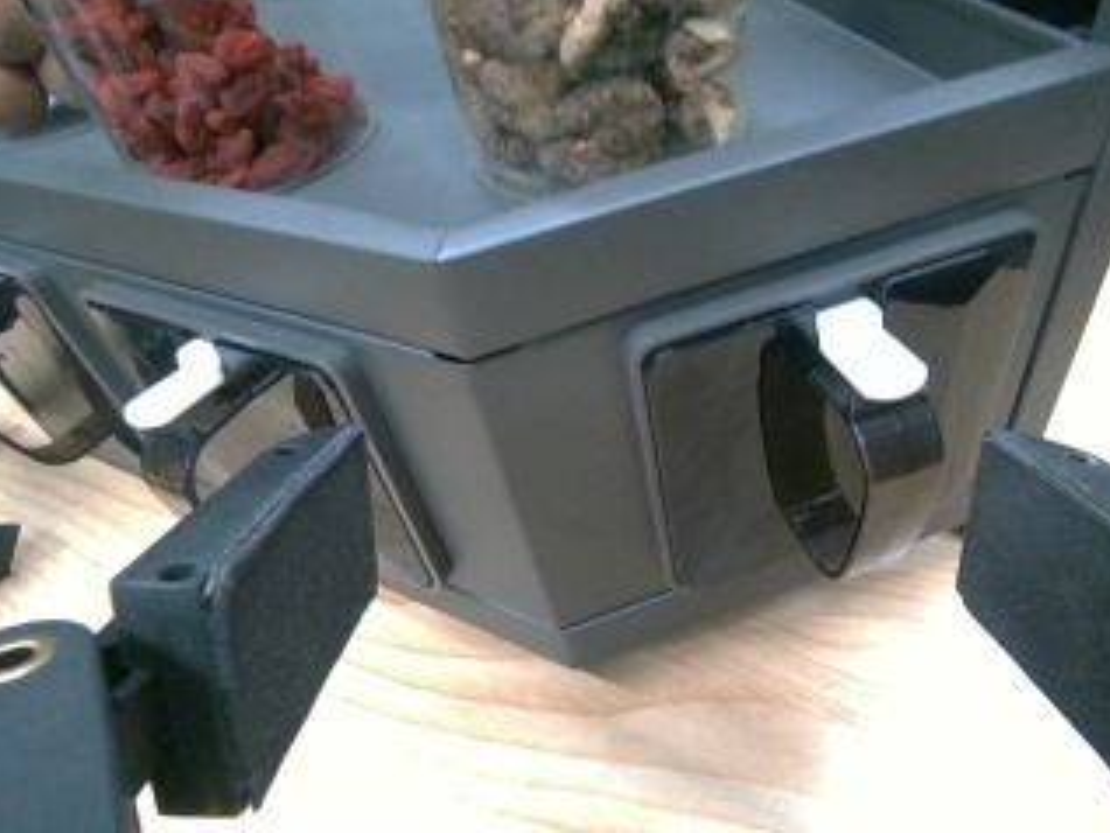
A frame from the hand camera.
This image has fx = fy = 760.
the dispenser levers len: 1 inch
